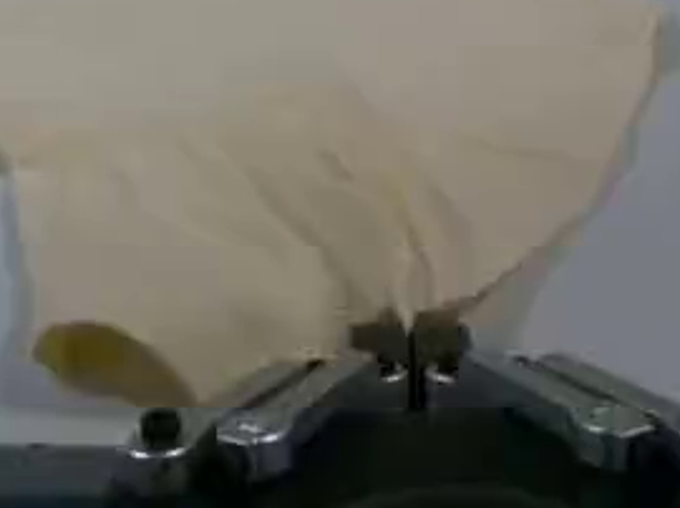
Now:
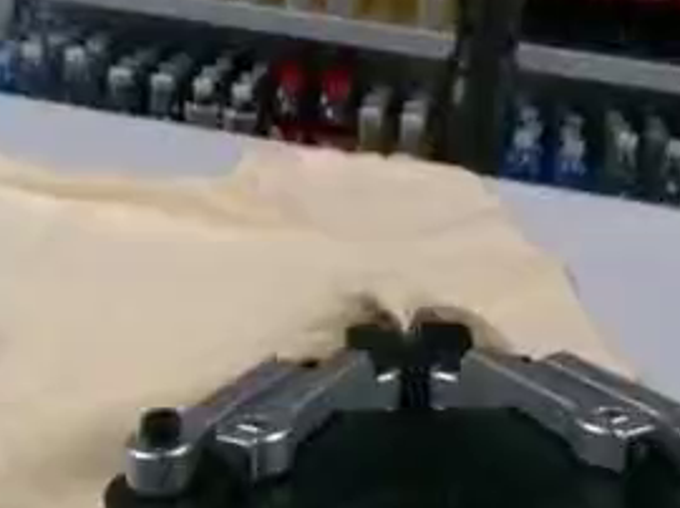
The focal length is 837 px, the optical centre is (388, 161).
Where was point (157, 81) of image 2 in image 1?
out of view
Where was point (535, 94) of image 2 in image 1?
out of view
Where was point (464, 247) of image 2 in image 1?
out of view
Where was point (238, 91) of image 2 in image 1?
out of view
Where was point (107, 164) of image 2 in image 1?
out of view
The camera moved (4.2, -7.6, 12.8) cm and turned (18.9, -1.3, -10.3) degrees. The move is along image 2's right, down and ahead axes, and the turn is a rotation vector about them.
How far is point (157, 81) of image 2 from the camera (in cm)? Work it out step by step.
Match in image 1: out of view, so can't triangulate
Depth by eye ~ 140.8 cm
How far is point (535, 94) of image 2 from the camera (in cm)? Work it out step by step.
Match in image 1: out of view, so can't triangulate
Depth by eye ~ 151.5 cm
